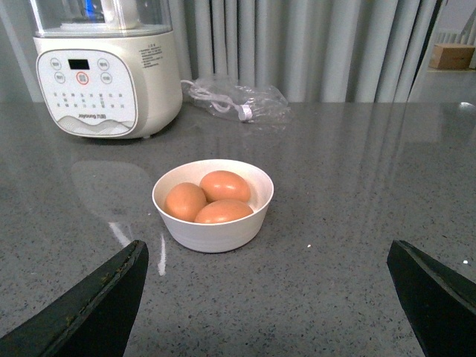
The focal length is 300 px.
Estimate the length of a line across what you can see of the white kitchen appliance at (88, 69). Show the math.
Actual span ≈ 21.8 cm
Edge pixels: (36, 69), (178, 69)
Span in the image = 178 − 36 = 142 px
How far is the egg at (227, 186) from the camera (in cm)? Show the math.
Actual span ≈ 5.1 cm
Edge pixels: (200, 186), (248, 186)
Span in the image = 248 − 200 = 48 px
Depth = focal length × actual span ÷ span in the image = 300 × 5.1 ÷ 48 = 31.9 cm
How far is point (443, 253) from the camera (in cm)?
27.6
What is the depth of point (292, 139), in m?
0.520
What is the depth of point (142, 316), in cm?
22.2
